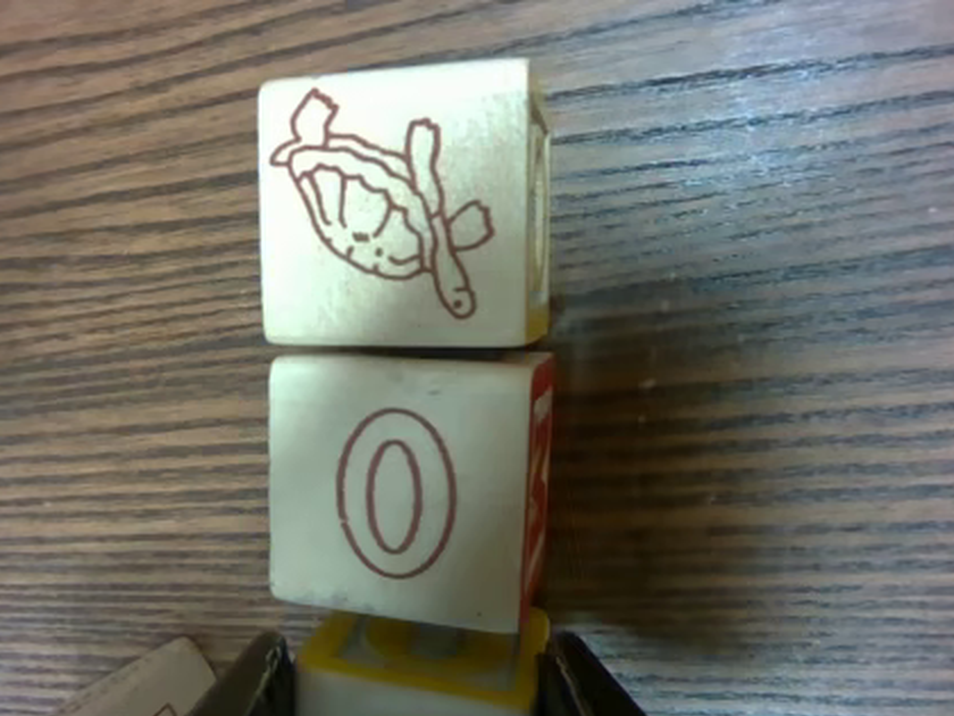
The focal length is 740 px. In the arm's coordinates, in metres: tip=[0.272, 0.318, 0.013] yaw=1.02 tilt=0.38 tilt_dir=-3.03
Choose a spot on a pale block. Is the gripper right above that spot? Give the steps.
Pale block: at (416, 692)
Spot straight below the gripper: (412, 677)
Gap right in the image: about 0.003 m
Gap up in the image: about 0.003 m
Image right, in the arm's axes = (cos(yaw), sin(yaw)) = (cos(1.02), sin(1.02)) = (0.523, 0.852)
Image up, in the arm's axes = (-sin(yaw), cos(yaw)) = (-0.852, 0.523)
Move = gap right * image right + gap up * image up = 0.003 * (0.523, 0.852) + 0.003 * (-0.852, 0.523) = (-0.001, 0.004) m
Goal = tip + move = (0.272, 0.318) + (-0.001, 0.004) = (0.271, 0.322) m
Distance to move = sqrt((-0.001)^2 + 0.004^2) = 0.004 m
Lined up (within 0.02 m)? 0.004 < 0.02, so yes
